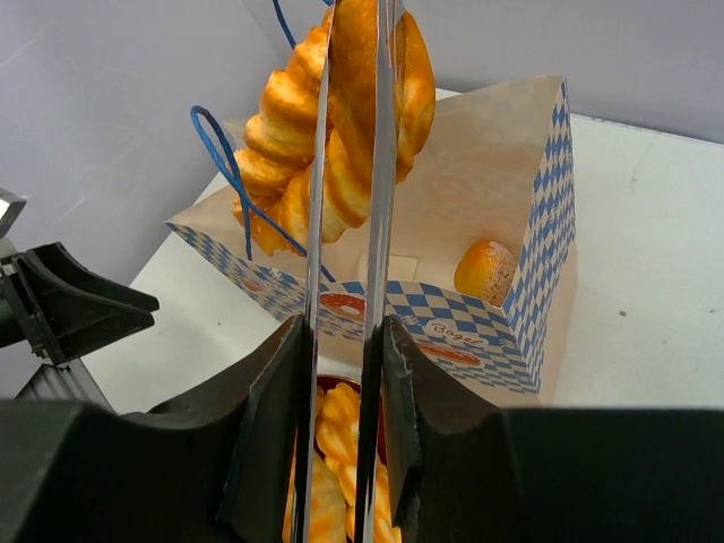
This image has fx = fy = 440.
Q1. Camera distance of the bag at pixel (533, 227)? No need to be exact.
A1. around 0.24 m

Q2. Looking at this photo, what's the depth of the small round bun at pixel (489, 268)? No need to be exact.
A2. around 0.43 m

Q3. How far back from the lens is the twist at pixel (287, 135)? No need to be exact.
A3. around 0.23 m

Q4. I'd like the distance from the camera to point (472, 266). No need to be exact.
A4. around 0.45 m

Q5. Find the depth of point (205, 298). No need to be exact.
A5. around 0.71 m

Q6. Point (84, 449): less than 0.01 m from camera? Return a boolean.
A6. false

